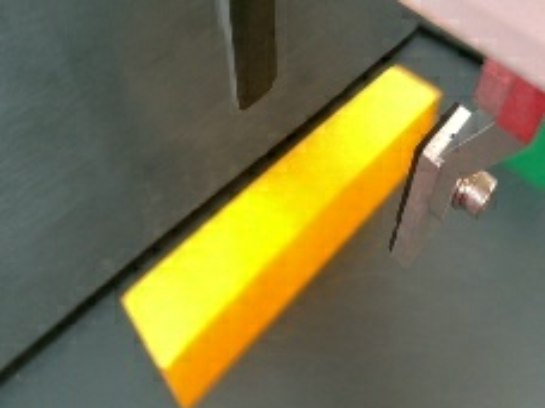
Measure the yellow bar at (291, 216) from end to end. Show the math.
True span ≈ 19.8 cm
Edge pixels: (150, 357), (424, 84)
Span in the image = √((424 - 150)² + (357 - 84)²) = 387 px
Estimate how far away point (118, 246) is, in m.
0.212
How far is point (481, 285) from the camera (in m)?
0.208
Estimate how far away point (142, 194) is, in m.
0.219
